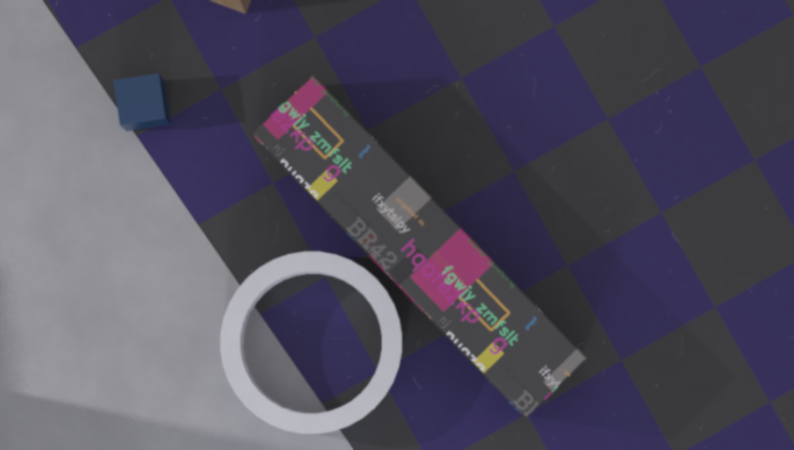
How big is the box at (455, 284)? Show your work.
Real size ~ 20.8 cm
Endpoints: (282, 105), (555, 388)
Size in pixels = sqrt((555 - 282)**2 + (388 - 105)**2) = 393 px
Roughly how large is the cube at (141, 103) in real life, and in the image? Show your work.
Real size ~ 2.8 cm
Endpoints: (138, 77), (145, 128)
Size in pixels = sqrt((145 - 138)**2 + (128 - 77)**2) = 51 px
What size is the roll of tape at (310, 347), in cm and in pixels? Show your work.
Real size ~ 9.6 cm
Endpoints: (310, 252), (310, 433)
Size in pixels = 433 - 252 = 181 px
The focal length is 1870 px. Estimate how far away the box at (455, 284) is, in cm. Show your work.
Distance = focal length * real size / size in pixels = 1870 * 20.8 / 393 = 99.0 cm
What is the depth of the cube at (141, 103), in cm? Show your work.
Distance = focal length * real size / size in pixels = 1870 * 2.8 / 51 = 102.7 cm
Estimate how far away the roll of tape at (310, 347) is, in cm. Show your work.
Distance = focal length * real size / size in pixels = 1870 * 9.6 / 181 = 99.2 cm
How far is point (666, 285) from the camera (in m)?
1.02
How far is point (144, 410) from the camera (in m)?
1.02
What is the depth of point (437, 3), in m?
1.04
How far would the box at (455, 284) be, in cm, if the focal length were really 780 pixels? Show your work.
Distance = focal length * real size / size in pixels = 780 * 20.8 / 393 = 41.3 cm
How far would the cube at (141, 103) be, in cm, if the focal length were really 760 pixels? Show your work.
Distance = focal length * real size / size in pixels = 760 * 2.8 / 51 = 41.7 cm
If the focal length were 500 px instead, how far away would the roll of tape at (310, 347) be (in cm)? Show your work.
Distance = focal length * real size / size in pixels = 500 * 9.6 / 181 = 26.5 cm
